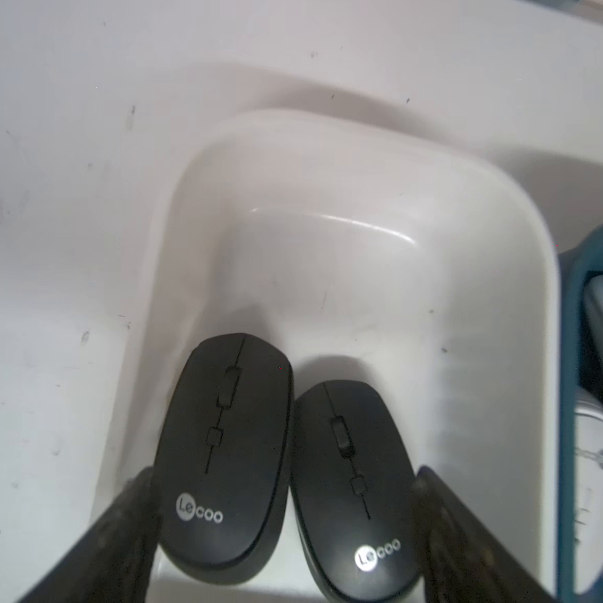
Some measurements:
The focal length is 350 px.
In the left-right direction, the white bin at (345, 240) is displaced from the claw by four centimetres to the right.
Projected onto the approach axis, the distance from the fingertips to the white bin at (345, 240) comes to thirteen centimetres.
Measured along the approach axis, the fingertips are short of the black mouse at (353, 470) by four centimetres.
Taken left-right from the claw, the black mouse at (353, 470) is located three centimetres to the right.
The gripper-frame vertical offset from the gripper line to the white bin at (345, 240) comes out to two centimetres up.
